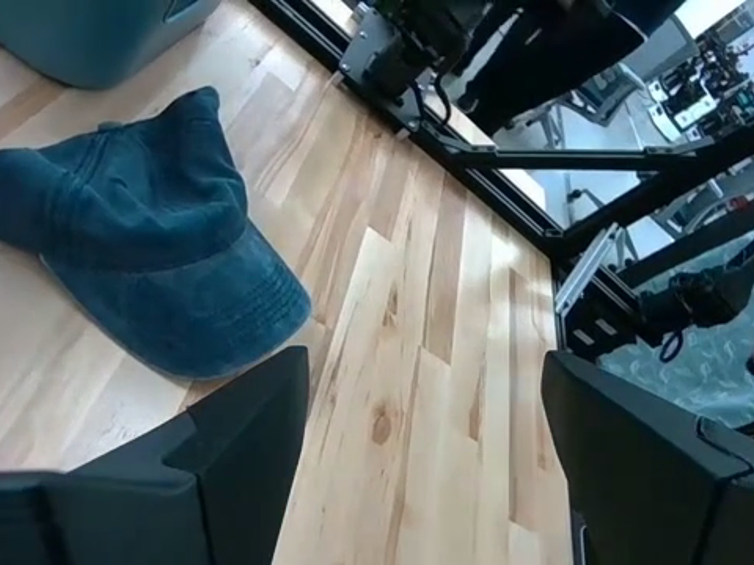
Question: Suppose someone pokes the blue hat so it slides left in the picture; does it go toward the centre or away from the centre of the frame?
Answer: Away from the centre.

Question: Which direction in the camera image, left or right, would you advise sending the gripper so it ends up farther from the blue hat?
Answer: Right.

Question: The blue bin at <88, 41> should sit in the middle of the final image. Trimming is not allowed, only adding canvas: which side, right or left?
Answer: Left.

